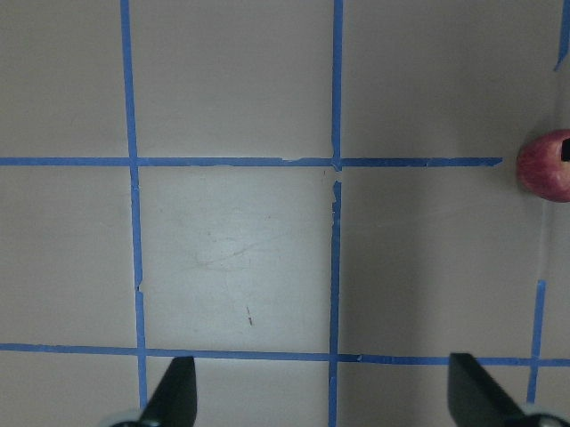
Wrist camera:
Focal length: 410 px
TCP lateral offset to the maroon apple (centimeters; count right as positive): 24.9
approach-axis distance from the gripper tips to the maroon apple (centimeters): 26.9
